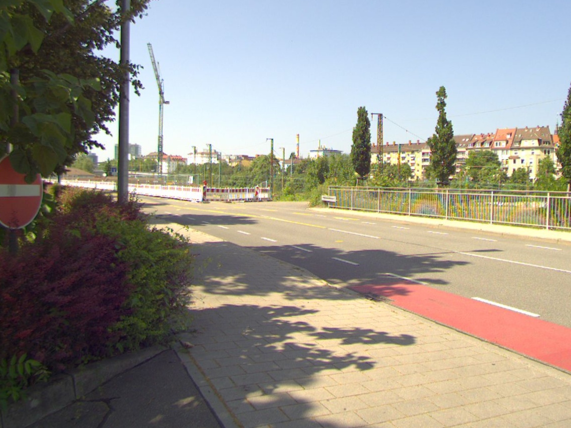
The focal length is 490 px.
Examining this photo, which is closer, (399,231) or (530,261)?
(530,261)

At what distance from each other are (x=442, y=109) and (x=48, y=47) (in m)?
20.2

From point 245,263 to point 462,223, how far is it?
1193 centimetres

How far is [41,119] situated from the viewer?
381 cm

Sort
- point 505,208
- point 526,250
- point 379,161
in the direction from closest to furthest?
point 526,250 < point 505,208 < point 379,161

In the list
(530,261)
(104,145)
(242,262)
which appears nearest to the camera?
(104,145)

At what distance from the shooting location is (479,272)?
850 centimetres

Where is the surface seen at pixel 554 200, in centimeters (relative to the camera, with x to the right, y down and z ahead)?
(1041, -51, 1882)

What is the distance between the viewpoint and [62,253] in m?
3.36

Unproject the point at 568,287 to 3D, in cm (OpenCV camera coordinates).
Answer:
(425, 106, 735)

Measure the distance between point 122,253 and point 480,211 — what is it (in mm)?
21419

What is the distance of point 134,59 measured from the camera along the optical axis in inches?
310

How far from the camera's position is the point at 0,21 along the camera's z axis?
9.41ft

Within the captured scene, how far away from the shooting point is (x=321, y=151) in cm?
5340

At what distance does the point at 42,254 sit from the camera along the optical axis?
3.30 m

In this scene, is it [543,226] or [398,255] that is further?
[543,226]

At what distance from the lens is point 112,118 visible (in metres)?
7.65

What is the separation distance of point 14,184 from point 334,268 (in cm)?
575

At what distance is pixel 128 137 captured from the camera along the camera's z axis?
327 inches

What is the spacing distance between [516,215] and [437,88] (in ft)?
25.5

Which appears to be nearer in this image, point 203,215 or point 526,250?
point 526,250

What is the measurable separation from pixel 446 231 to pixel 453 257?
231 inches

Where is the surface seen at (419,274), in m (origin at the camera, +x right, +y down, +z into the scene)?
(2.25, 0.97, 8.27)
